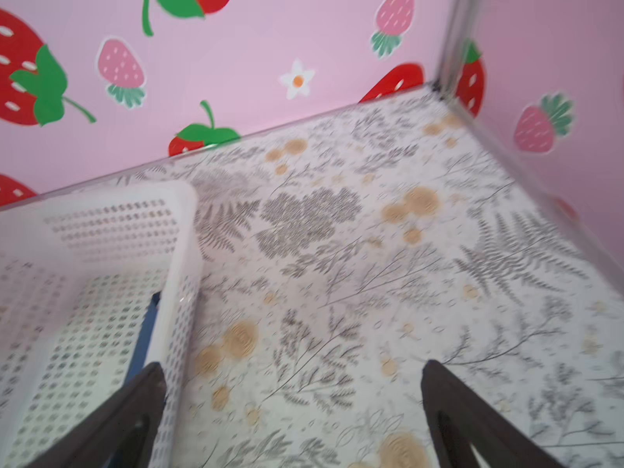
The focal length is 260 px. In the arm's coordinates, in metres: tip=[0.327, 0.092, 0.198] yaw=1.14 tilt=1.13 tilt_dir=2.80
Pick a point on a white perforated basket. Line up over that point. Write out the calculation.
White perforated basket: at (33, 324)
Spot straight below the gripper: (329, 416)
Gap right in the picture: about -0.349 m
Gap up in the picture: about 0.095 m
Picture right, in the arm's axes = (cos(yaw), sin(yaw)) = (cos(1.14), sin(1.14)) = (0.418, 0.909)
Picture up, in the arm's axes = (-sin(yaw), cos(yaw)) = (-0.909, 0.418)
Move = gap right * picture right + gap up * picture up = -0.349 * (0.418, 0.909) + 0.095 * (-0.909, 0.418) = (-0.232, -0.278) m
Target = tip + move = (0.327, 0.092) + (-0.232, -0.278) = (0.095, -0.186) m
Length of the move = sqrt((-0.232)^2 + (-0.278)^2) = 0.362 m
Already lined up (within 0.02 m)? 0.362 >= 0.02, so no
